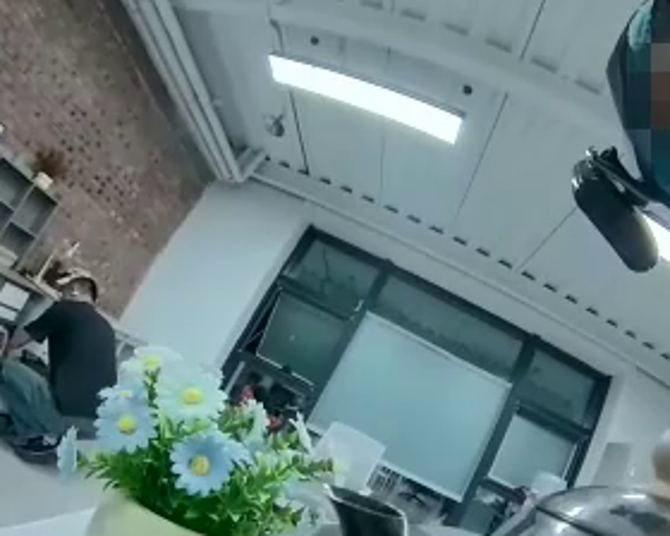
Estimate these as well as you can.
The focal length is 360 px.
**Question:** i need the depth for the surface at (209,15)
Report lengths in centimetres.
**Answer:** about 459.6 cm

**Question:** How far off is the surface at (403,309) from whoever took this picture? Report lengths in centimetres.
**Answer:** about 666.6 cm

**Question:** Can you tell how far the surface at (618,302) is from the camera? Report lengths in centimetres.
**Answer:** about 495.5 cm

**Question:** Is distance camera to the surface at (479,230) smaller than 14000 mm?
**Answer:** yes

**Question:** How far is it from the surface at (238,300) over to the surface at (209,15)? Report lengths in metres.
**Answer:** about 4.419 m

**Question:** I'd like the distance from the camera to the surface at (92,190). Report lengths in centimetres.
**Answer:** about 491.5 cm

